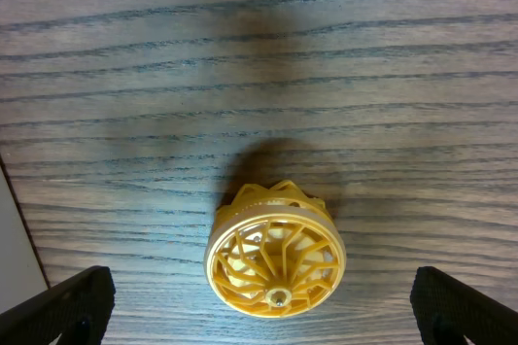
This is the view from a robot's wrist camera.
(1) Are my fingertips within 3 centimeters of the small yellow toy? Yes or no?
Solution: Yes
